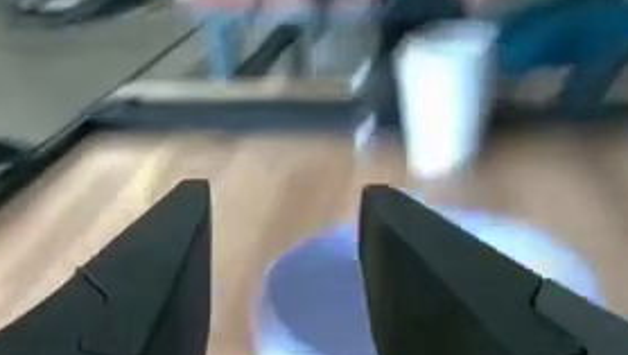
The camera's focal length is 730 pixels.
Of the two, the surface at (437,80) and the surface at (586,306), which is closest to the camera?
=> surface at (586,306)
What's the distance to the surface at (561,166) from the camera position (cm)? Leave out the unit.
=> 70.2
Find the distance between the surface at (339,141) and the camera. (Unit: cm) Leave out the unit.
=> 78.9
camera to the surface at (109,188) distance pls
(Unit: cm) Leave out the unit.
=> 69.6
